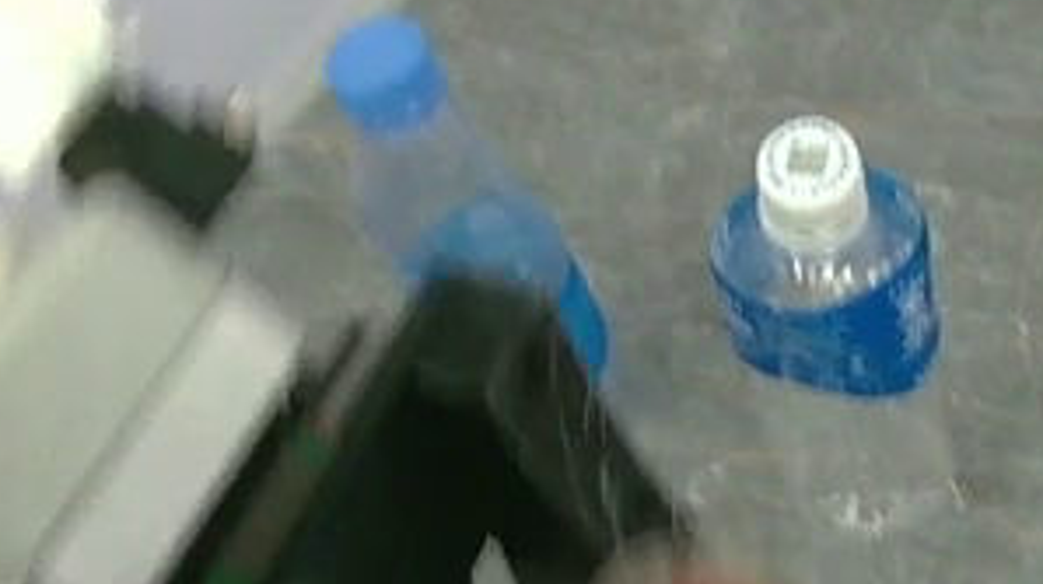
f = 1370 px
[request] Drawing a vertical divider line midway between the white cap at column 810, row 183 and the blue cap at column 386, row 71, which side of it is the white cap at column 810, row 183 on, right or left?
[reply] right
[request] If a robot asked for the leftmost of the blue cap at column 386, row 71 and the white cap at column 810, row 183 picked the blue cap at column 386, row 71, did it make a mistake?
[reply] no
